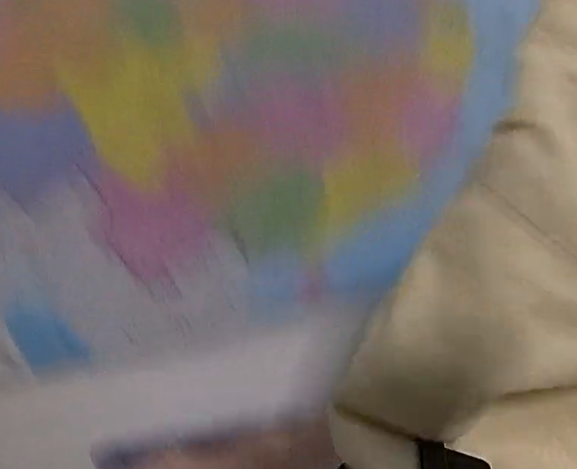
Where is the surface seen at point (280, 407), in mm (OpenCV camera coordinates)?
(-12, 155, 406)

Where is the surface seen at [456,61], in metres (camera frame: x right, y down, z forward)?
(0.135, -0.152, 0.365)

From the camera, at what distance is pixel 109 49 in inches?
16.05

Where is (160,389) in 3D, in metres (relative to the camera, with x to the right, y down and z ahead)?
(-0.150, 0.165, 0.492)

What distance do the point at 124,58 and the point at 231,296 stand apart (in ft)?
0.83

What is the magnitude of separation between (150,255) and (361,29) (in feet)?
0.92

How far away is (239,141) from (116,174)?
4.97 inches

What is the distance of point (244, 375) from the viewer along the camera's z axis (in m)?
0.47

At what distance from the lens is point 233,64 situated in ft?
1.31

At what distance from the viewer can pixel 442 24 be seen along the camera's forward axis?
0.36 meters

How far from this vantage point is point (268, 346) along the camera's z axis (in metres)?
0.46

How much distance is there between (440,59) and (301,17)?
12.5 centimetres

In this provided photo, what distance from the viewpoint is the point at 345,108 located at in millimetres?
392

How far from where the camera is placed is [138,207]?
433 mm

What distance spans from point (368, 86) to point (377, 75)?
0.01 metres

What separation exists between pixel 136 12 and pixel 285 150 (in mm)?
204

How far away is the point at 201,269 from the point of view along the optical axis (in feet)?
1.46

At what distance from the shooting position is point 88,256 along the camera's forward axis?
0.46 m
